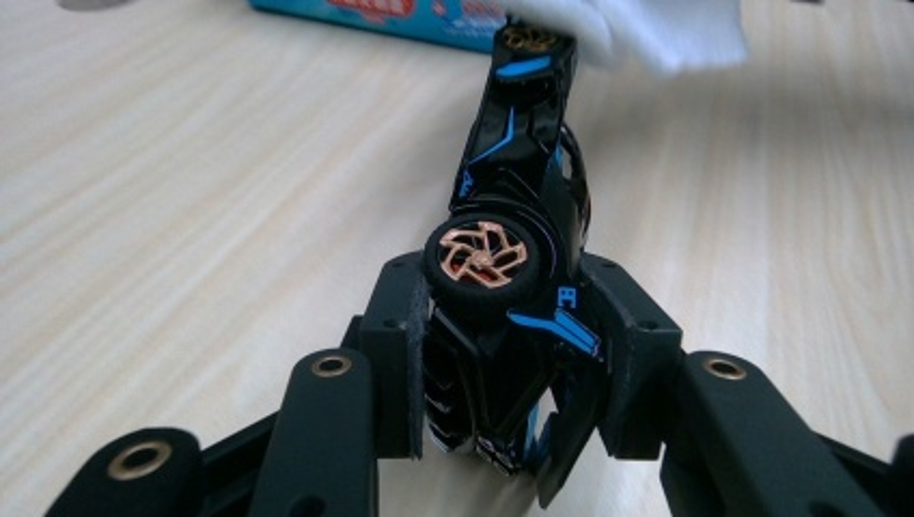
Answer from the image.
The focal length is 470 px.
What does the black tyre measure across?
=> 1.9 centimeters
